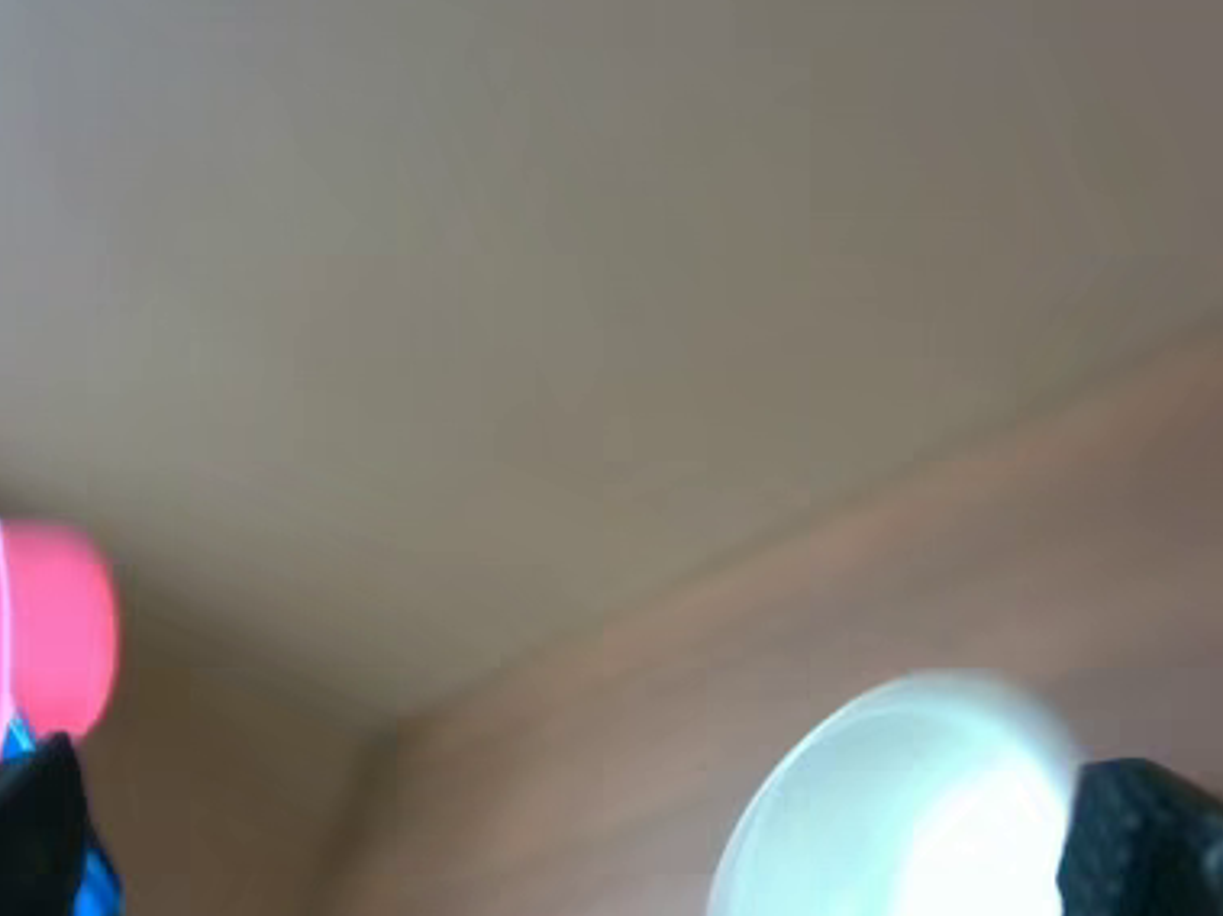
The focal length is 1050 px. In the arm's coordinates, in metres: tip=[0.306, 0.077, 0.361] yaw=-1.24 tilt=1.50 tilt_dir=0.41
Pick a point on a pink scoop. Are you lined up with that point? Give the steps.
Pink scoop: at (33, 617)
Where the gripper would land, going straight down: below the picture
Error right in the picture ≈ -0.199 m
Error up in the picture ≈ 0.163 m
Picture right, in the arm's axes = (cos(yaw), sin(yaw)) = (cos(-1.24), sin(-1.24)) = (0.325, -0.946)
Picture up, in the arm's axes = (-sin(yaw), cos(yaw)) = (0.946, 0.325)
Move = error right × picture right + error up × picture up = -0.199 × (0.325, -0.946) + 0.163 × (0.946, 0.325) = (0.090, 0.241) m
Target = tip + move = (0.306, 0.077) + (0.090, 0.241) = (0.396, 0.318) m
Distance to move = √(0.090² + 0.241²) = 0.257 m
Lined up (within 0.02 m)? 0.257 ≥ 0.02, so no
